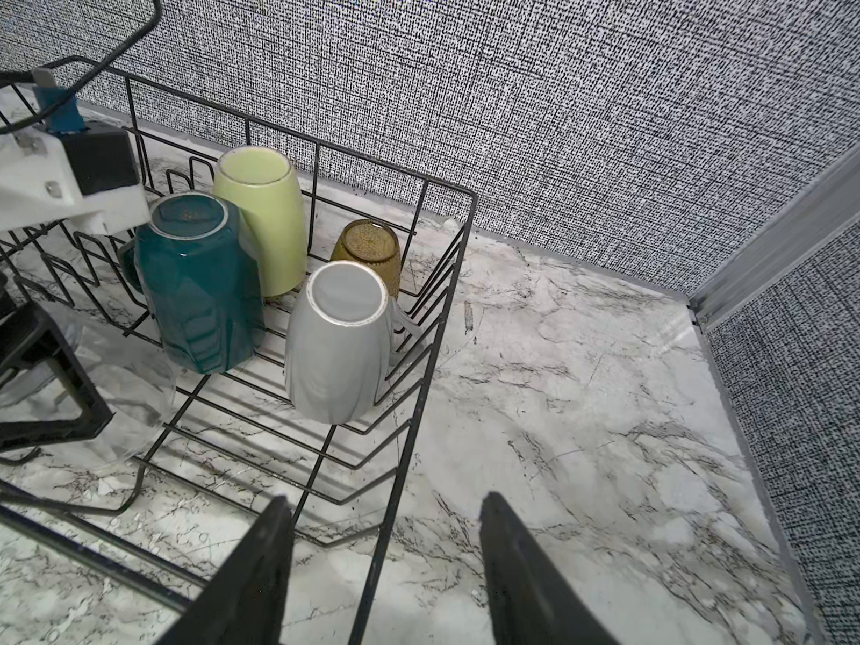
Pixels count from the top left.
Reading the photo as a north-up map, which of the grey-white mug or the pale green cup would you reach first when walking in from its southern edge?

the grey-white mug

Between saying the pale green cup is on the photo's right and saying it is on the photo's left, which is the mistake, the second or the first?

the first

